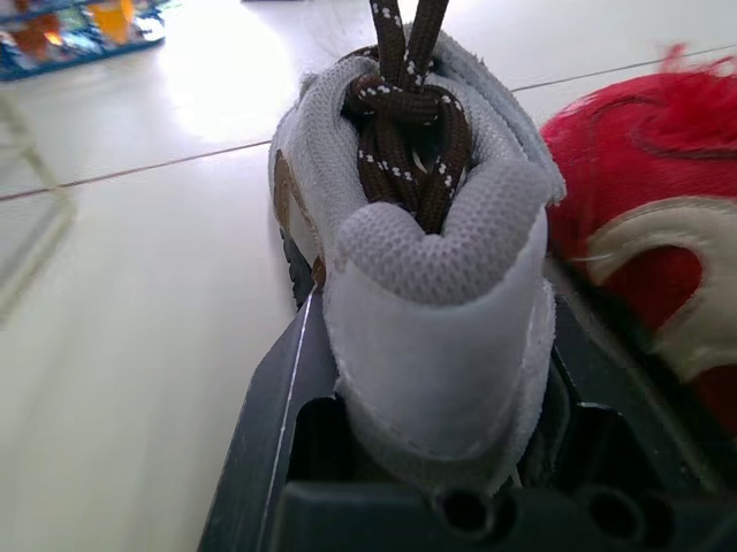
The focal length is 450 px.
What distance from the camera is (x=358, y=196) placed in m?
0.070

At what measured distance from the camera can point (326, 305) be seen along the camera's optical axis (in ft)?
0.228

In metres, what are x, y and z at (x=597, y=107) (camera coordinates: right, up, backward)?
(0.058, 0.043, -0.111)

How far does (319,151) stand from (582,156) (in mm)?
69

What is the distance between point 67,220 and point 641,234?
0.612 feet

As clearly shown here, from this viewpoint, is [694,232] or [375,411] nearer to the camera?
[375,411]

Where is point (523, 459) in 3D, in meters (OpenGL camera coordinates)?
(0.023, -0.027, -0.067)

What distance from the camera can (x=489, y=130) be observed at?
2.86 inches

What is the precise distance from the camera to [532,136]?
0.077 meters

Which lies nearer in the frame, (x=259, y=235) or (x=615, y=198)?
(x=615, y=198)

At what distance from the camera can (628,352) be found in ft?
0.319

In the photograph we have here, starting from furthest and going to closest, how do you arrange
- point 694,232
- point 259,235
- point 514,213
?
point 259,235, point 694,232, point 514,213

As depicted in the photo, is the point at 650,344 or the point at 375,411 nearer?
the point at 375,411

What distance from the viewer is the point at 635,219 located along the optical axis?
0.306 feet

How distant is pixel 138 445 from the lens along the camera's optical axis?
96 mm

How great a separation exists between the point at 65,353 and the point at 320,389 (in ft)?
0.309

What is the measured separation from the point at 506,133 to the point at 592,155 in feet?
0.146

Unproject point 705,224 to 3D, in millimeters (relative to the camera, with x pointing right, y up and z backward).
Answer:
(64, 10, -84)

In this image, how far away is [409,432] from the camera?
6.1 centimetres

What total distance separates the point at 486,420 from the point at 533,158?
0.142 feet

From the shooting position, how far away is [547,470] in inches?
2.46

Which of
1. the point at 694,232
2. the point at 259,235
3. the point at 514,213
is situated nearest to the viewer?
the point at 514,213

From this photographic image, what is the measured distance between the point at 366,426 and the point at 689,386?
6.6 centimetres
